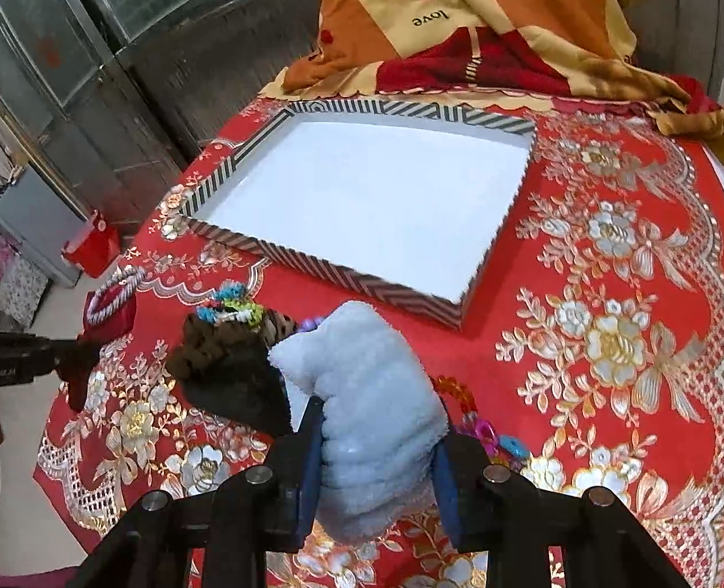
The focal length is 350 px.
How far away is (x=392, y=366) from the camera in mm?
104

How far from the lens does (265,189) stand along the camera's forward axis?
388 millimetres

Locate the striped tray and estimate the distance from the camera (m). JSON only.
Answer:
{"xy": [309, 270], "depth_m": 0.285}

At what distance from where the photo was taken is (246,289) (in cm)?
30.8

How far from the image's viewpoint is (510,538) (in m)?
0.05

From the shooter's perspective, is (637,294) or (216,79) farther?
(216,79)

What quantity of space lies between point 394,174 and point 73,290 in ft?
9.66

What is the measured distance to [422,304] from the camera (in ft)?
0.74

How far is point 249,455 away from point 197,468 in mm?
51

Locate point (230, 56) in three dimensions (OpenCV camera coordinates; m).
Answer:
(-0.367, -0.671, 0.774)

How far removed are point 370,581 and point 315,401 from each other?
0.15 m

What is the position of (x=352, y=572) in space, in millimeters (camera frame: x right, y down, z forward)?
(-7, 166, 162)

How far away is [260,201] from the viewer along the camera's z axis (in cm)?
37.6

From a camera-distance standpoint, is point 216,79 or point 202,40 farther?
point 216,79

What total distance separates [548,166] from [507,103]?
5.58 inches

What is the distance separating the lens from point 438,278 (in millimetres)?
259

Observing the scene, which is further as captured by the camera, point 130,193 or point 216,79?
point 130,193

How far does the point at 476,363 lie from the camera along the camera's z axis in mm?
218
